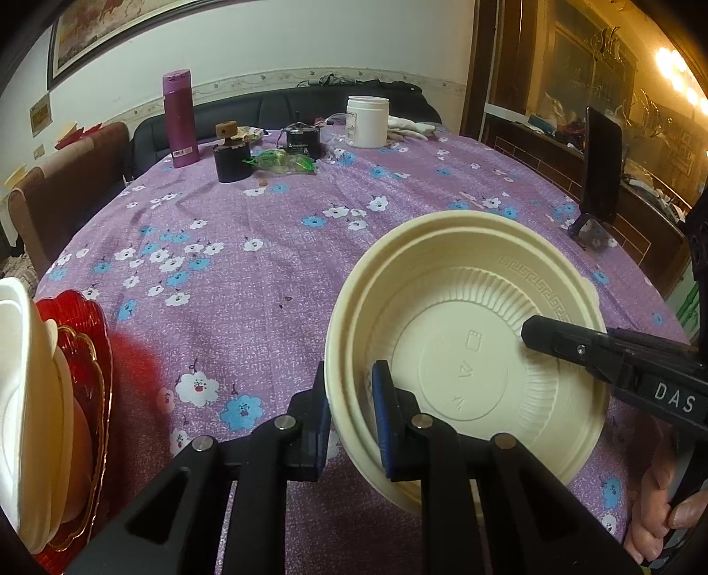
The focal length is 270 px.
Is the white jar seen at 367,121 or is pixel 296,276 the farther one from the camera? Probably the white jar seen at 367,121.
What distance separates the black cylinder seen at 232,161 from the camera (cm)? Round it. Estimated at 34 cm.
depth from camera for the green wrapper seen at 282,161
(in cm) Round it. Approximately 37 cm.
Give me the depth of the purple flowered tablecloth seen at 247,274. (in cm) Round it. 21 cm.
So how far is the purple flowered tablecloth seen at 247,274 from the magenta flask seen at 178,116 (cm)? Round it. I get 47 cm.
Compare the depth of the magenta flask seen at 178,116 and pixel 423,233. Which is farther? The magenta flask seen at 178,116 is further.
